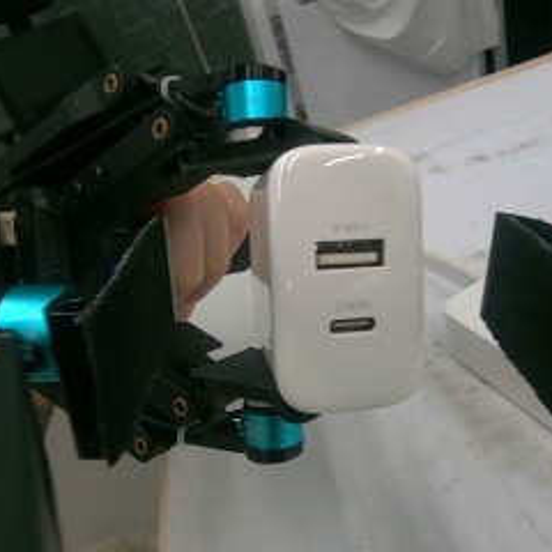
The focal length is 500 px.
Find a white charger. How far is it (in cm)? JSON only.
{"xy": [334, 201], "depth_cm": 8.8}
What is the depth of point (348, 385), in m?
0.092
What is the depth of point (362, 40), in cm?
170.7
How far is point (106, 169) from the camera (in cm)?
13.6
